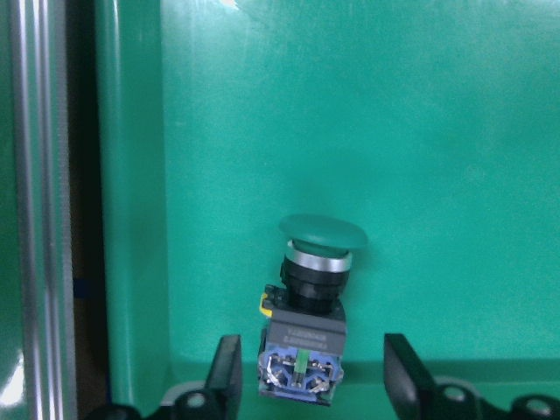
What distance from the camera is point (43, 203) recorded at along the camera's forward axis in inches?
5.10

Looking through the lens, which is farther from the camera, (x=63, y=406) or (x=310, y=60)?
(x=310, y=60)

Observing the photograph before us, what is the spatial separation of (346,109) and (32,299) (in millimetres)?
147

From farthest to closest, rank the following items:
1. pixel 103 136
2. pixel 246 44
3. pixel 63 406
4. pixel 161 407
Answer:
pixel 246 44 > pixel 103 136 > pixel 63 406 > pixel 161 407

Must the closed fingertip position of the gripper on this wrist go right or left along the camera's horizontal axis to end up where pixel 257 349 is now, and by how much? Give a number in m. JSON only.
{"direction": "left", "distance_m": 0.024}

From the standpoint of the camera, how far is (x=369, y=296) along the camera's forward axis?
203 millimetres

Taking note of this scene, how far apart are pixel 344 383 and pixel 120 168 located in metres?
0.149

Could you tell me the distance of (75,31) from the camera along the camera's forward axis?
0.157 meters

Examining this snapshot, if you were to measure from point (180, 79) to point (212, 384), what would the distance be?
13.5 cm

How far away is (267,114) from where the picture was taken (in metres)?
0.191

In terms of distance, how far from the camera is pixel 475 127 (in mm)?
193

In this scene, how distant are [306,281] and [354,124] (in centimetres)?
7.7

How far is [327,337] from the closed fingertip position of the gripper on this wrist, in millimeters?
19

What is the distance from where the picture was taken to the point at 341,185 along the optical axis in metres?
0.196

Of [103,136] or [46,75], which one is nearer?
[46,75]

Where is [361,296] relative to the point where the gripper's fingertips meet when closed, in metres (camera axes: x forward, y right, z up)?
(0.043, 0.028, 0.015)

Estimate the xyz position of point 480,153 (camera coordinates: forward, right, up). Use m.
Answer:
(0.194, 0.095, 0.027)

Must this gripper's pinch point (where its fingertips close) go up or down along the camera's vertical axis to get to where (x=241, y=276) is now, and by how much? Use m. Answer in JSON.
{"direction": "up", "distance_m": 0.025}

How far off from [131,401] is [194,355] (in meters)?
0.036

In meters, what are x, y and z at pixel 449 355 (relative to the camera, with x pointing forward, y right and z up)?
(0.205, 0.085, -0.074)

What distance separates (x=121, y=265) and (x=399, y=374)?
0.389 feet

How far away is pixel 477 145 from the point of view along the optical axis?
194mm

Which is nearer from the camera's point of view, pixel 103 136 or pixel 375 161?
pixel 103 136

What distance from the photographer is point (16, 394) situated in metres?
0.133

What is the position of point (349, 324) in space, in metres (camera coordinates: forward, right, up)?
(0.204, 0.034, -0.057)

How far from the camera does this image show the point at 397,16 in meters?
0.187

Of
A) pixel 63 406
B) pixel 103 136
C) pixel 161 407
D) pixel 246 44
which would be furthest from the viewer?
pixel 246 44
